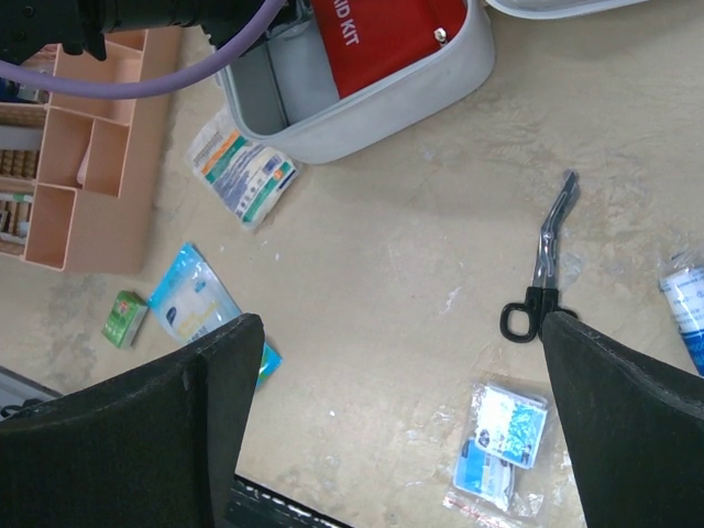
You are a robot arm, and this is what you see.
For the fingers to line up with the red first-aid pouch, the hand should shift 2.3 cm left.
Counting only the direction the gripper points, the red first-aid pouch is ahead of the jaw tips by 35.2 cm.
